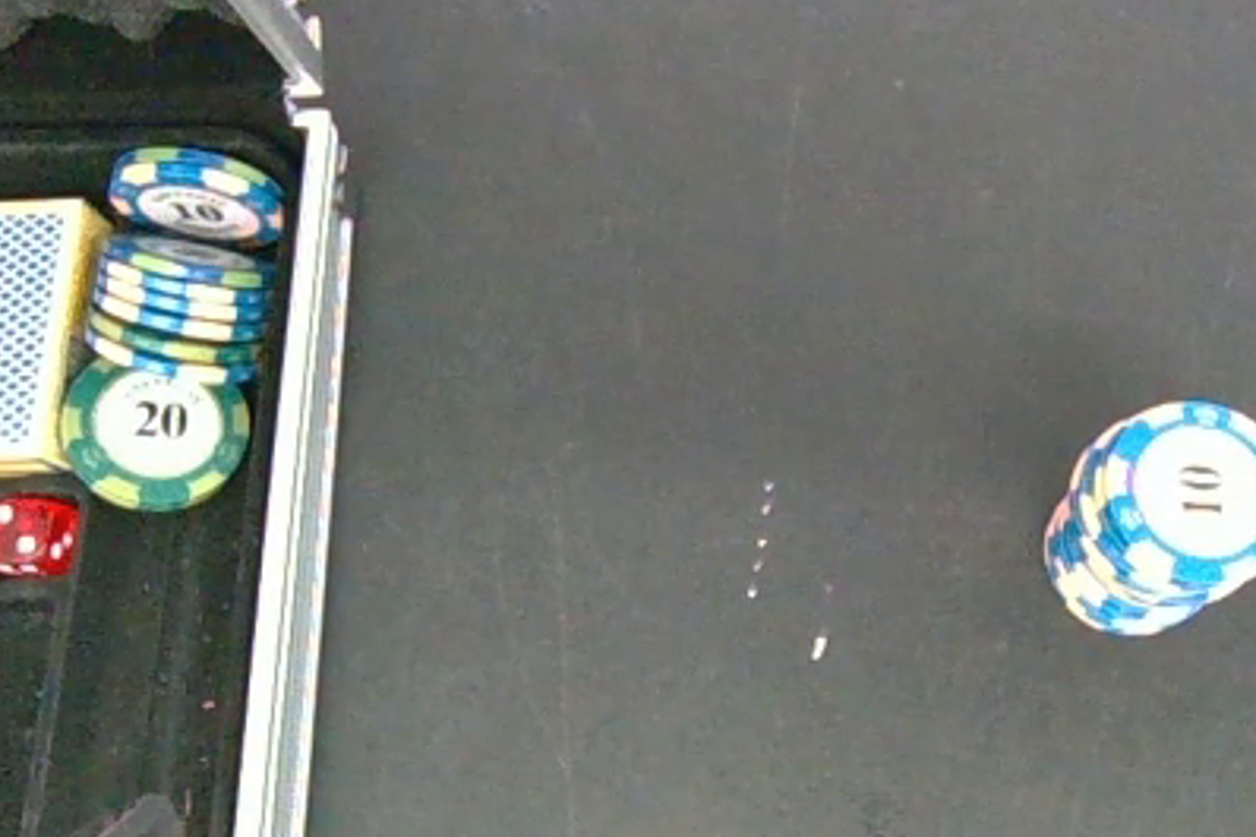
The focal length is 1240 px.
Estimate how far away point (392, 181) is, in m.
0.333
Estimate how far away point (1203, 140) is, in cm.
33.9
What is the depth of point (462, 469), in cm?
30.7
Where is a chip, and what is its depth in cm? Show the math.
Position in the image: (156, 440)
Edge pixels: (139, 511), (165, 377)
Size in the image = √((165 − 139)² + (511 − 377)²) = 136 px
Actual size ≈ 3.1 cm
Distance from the camera = focal length × actual size / size in the image = 1240 × 3.1 / 136 = 28.3 cm
